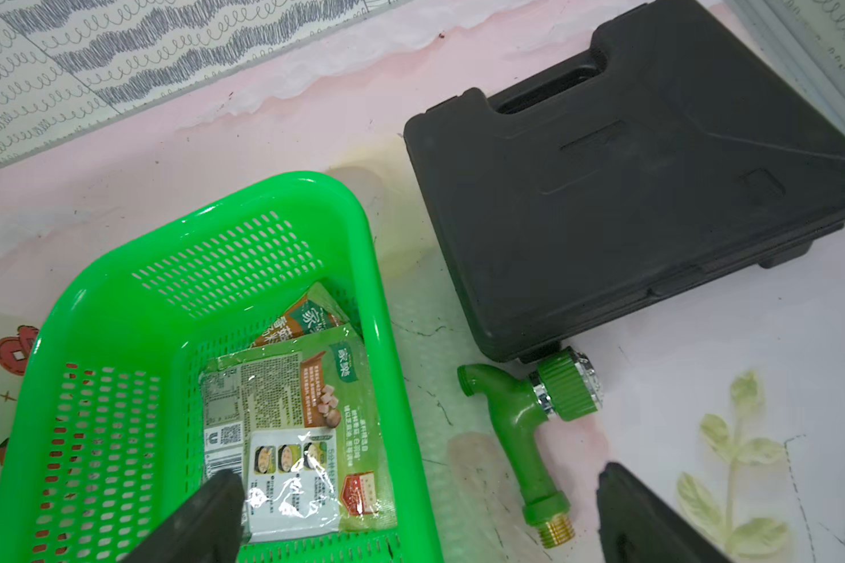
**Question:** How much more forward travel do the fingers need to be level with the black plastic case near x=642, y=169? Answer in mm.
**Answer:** That'd be 174 mm.

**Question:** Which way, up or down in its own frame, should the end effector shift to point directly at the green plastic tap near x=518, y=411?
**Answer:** Shift down.

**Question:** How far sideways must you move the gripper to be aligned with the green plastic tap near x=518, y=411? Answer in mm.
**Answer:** 64 mm to the right or so.

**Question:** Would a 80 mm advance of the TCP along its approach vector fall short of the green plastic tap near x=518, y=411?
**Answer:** Yes

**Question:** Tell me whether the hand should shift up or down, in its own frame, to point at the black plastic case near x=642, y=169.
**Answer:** Move the gripper up.

